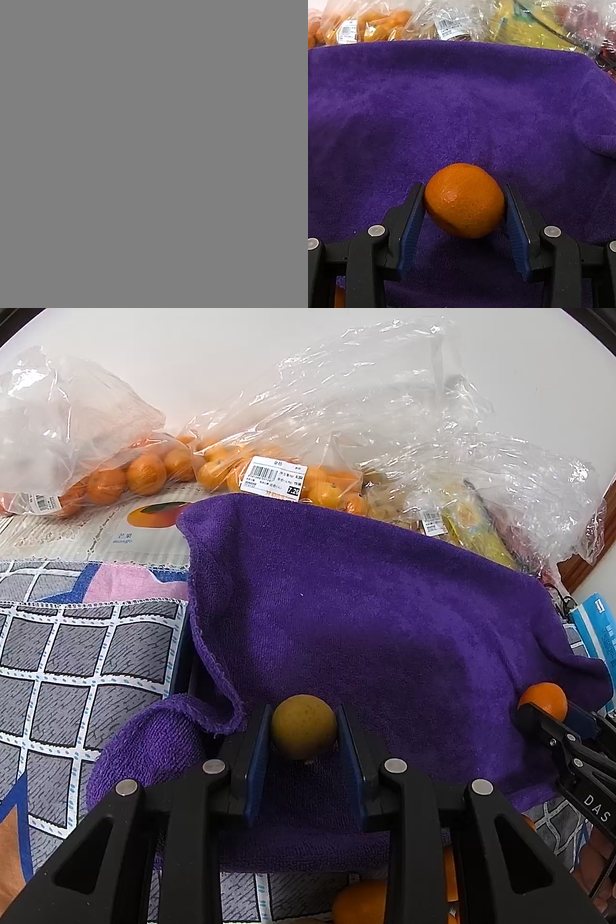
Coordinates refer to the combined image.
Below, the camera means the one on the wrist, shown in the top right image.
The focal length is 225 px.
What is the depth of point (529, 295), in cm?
9.2
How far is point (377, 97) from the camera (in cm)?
20.2
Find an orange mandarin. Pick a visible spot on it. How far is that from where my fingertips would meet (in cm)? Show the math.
Where the fingertips would meet: pixel (465, 193), depth ≈ 12.9 cm
Orange mandarin: pixel (464, 200), depth ≈ 9.5 cm
Forward = object depth - fingertip depth = 9.5 - 12.9 = -3.4 cm
Right of the fingertips ≈ -0.1 cm
Down from the fingertips ≈ -0.7 cm
Straight-line distance = sqrt(forward^2 + right^2 + down^2) = sqrt((-3.4)^2 + (-0.1)^2 + (-0.7)^2) = 3.5 cm
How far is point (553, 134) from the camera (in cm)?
16.6
